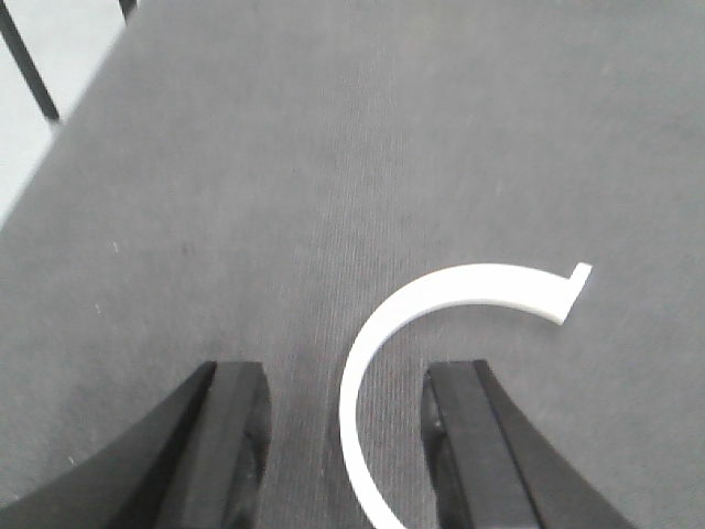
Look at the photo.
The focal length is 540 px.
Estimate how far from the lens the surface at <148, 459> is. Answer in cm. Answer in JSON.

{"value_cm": 7.7}

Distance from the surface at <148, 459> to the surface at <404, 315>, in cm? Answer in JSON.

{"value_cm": 23.8}

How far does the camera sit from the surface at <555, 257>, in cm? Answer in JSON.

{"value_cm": 33.9}

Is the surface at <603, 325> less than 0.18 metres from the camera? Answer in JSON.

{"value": false}

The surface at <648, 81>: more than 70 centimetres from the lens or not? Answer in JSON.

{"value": false}

